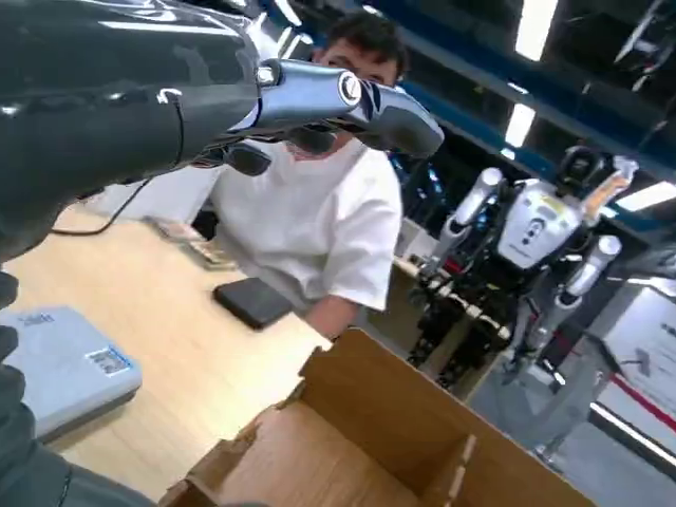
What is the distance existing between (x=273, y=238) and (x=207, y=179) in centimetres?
29.6

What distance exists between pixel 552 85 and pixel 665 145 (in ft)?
3.319

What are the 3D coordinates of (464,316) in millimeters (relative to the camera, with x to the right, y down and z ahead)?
(616, 308, 2226)

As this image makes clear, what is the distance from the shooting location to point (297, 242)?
990mm

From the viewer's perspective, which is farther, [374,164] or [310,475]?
[374,164]

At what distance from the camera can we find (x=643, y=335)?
5.408 metres

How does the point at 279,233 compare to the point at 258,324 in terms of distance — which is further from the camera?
the point at 279,233

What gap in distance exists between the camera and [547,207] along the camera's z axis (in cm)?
194.9

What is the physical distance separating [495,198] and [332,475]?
6.730 feet

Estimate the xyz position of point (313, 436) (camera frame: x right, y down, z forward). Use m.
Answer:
(-0.015, 0.111, 0.272)

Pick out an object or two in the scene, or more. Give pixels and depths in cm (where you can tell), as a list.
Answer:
- box [369,445]: 27.9 cm
- pale slab [67,364]

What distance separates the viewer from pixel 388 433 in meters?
0.275

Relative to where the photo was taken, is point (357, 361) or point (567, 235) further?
point (567, 235)

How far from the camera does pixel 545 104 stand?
12.963 feet

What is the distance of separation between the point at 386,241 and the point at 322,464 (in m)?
0.728

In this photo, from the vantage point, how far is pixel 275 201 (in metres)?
1.000

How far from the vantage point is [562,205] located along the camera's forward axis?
1937 mm

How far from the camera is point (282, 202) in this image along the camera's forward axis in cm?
99.7
